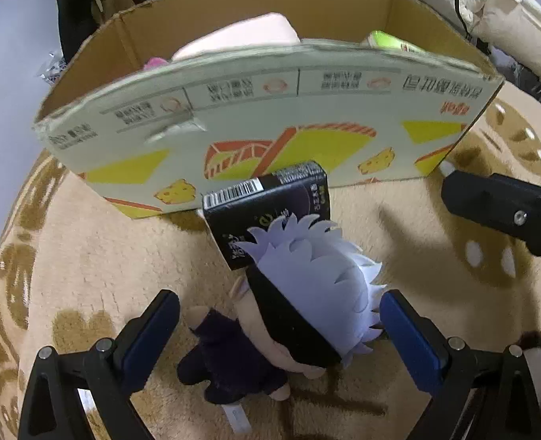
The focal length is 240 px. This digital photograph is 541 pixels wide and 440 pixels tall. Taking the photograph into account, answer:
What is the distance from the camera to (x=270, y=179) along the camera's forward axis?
0.405ft

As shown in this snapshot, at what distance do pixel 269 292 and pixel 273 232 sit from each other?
2.8 centimetres

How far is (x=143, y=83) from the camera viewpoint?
0.066 meters

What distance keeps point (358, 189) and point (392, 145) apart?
48 mm

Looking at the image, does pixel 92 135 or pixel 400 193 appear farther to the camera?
pixel 400 193

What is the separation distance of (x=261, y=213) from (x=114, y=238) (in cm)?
12.3

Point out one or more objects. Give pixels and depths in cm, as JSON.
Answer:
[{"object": "plush doll", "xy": [303, 300], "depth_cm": 9.5}, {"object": "cardboard box", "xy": [267, 121], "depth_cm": 9.8}, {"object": "black carton", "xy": [271, 205], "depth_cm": 11.9}]

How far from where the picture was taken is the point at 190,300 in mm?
141

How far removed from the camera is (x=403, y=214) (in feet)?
0.519

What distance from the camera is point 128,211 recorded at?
0.493 feet

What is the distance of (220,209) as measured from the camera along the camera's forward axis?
0.380ft

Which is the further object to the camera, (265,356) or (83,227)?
(83,227)

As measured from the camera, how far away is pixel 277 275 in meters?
0.102

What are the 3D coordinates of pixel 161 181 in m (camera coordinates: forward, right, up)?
(0.127, -0.061, 0.021)

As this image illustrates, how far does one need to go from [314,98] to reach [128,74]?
167 mm

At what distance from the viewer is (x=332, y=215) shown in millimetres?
160

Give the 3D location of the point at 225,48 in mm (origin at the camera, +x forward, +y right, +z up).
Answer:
(101, -24, 88)

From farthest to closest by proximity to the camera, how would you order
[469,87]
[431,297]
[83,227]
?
[83,227] > [431,297] > [469,87]
